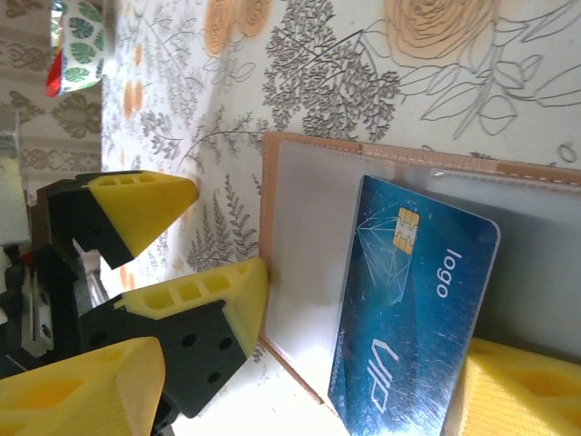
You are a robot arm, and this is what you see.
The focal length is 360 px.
Where does the blue chip card lie, in inches, relative to the point between the gripper's closed fingertips? Use camera axes x right, y down, z forward. (1.3, -1.0, -0.1)
